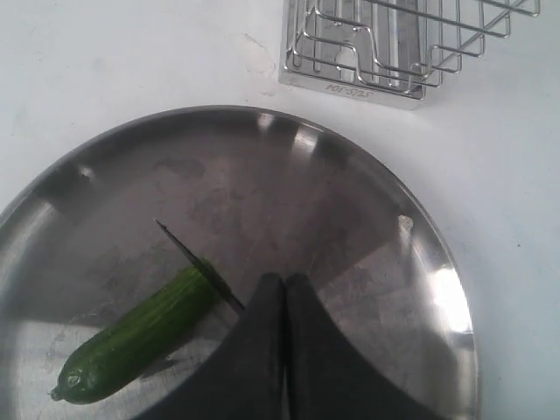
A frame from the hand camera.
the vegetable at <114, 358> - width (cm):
2.3
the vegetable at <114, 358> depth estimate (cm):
18.0
